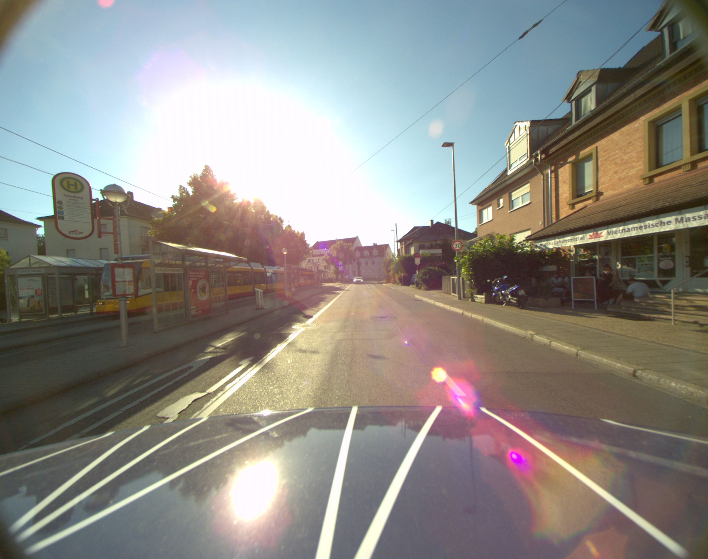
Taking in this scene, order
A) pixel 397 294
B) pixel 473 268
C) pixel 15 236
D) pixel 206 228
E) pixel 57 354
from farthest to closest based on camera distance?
pixel 15 236, pixel 206 228, pixel 397 294, pixel 473 268, pixel 57 354

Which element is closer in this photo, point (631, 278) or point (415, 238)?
point (631, 278)

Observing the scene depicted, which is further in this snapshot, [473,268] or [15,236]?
[15,236]

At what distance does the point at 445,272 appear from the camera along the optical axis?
89.9 feet

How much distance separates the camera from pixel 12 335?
30.6ft

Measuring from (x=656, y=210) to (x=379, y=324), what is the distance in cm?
868

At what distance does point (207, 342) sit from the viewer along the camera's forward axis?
707 centimetres

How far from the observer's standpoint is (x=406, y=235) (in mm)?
49052

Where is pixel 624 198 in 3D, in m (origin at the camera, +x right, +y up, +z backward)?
(10.11, 3.15, -9.34)

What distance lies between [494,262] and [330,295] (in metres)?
14.1

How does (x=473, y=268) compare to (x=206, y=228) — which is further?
(x=206, y=228)

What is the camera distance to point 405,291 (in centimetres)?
2392

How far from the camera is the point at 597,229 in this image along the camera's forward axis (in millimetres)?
8878

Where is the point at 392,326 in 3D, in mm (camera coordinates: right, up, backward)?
(1257, -1478, -8325)

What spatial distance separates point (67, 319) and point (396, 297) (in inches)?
750

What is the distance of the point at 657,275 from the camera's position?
8245mm

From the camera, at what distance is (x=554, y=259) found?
479 inches

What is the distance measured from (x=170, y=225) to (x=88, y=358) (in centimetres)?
2336

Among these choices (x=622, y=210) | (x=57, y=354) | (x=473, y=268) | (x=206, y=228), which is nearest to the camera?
(x=57, y=354)

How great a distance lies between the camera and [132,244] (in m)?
30.2

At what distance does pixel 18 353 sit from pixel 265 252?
3216cm

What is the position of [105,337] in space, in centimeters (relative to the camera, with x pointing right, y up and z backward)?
(-837, -185, -834)

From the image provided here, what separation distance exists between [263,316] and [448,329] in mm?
7995
